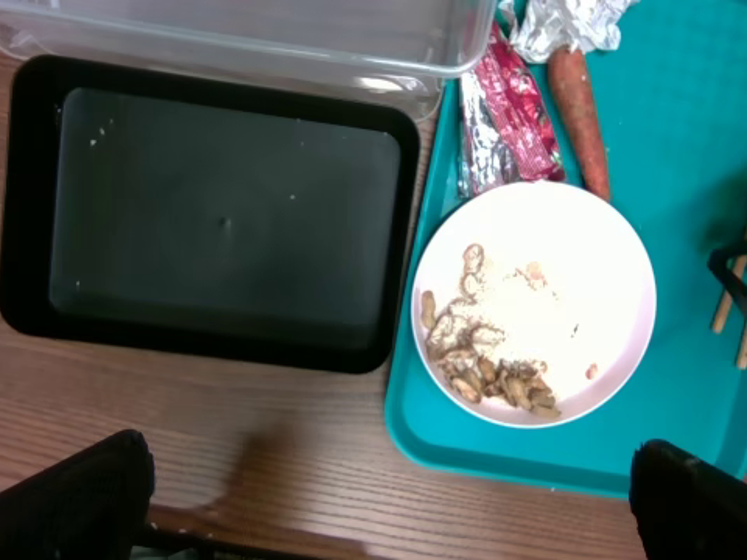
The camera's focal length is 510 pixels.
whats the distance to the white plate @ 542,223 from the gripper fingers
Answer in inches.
Approximately 12.6 inches
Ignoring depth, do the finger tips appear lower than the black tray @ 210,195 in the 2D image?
Yes
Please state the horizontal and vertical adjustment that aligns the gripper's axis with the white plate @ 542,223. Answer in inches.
Right: 4.4 inches, down: 2.2 inches
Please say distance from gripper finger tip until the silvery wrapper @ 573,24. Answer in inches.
Approximately 13.9 inches
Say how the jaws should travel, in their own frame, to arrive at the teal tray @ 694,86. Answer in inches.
Right: 9.2 inches, up: 1.5 inches, forward: 13.6 inches
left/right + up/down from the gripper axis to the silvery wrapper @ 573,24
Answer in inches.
Right: 4.9 inches, up: 3.1 inches
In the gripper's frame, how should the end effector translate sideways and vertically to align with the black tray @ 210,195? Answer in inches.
Left: 5.4 inches, down: 1.4 inches
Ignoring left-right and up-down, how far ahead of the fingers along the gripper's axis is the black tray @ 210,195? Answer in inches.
Approximately 11.6 inches
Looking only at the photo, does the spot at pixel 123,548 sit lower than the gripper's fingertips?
Yes
